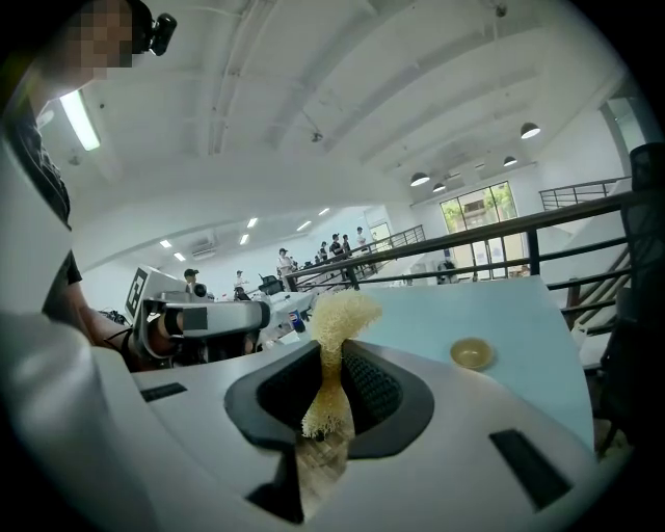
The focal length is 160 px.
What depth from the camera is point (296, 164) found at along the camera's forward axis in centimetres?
317.0

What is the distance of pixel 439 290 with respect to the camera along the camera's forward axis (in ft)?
2.612

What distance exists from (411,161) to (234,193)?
5568 mm

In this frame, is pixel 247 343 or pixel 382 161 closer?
pixel 247 343

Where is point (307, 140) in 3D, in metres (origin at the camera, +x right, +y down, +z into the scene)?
(-0.523, -2.754, 2.901)

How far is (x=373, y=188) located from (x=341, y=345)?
557.1 cm

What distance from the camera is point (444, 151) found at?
400.8cm

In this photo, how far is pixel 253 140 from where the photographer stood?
2.345 meters

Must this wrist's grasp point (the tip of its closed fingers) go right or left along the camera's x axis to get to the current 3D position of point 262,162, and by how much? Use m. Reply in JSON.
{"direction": "left", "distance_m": 1.383}

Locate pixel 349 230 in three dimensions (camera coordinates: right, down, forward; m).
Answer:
(0.755, -1.391, 6.105)

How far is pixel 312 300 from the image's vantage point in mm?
1875

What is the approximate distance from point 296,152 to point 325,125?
2.977 ft

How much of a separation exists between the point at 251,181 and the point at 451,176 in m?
6.933

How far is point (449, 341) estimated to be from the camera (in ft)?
1.399

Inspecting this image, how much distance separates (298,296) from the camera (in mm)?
1945

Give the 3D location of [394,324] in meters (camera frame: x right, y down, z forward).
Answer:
(0.295, 0.278, 0.669)

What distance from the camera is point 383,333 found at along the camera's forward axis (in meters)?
0.638

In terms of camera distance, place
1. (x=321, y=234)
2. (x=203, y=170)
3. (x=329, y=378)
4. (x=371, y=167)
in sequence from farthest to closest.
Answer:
(x=321, y=234)
(x=371, y=167)
(x=203, y=170)
(x=329, y=378)

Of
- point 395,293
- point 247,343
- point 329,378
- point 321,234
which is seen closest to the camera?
point 329,378

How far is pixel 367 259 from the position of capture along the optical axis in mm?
1350

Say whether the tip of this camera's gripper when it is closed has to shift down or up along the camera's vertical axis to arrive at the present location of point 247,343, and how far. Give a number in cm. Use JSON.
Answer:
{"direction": "down", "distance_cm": 2.2}

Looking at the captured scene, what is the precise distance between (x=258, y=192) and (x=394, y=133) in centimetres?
385.4

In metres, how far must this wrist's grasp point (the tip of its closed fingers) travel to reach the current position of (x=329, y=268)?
1.686

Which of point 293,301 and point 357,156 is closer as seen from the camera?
point 293,301

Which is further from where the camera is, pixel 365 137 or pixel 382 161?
pixel 382 161

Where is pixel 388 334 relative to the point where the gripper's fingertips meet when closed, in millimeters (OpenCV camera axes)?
(254, 244, 510)

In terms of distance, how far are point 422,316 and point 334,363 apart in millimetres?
702
